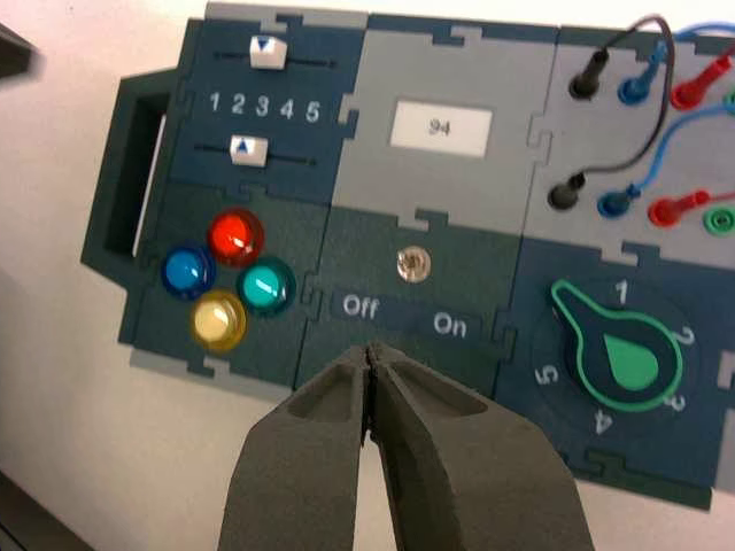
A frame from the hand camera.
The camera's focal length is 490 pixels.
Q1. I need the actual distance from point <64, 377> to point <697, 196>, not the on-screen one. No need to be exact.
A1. About 41 centimeters.

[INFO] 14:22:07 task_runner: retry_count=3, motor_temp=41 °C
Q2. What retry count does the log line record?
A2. The log line records a retry count of 3.

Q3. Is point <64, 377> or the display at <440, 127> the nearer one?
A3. The display at <440, 127>.

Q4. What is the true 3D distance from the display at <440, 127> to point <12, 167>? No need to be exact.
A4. About 36 centimeters.

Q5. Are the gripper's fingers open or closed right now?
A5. Closed, with the tips together

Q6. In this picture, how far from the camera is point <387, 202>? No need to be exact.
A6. About 25 centimeters.

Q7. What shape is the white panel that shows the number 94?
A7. Rectangular

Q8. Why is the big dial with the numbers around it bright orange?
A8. The dial is actually green, not orange.

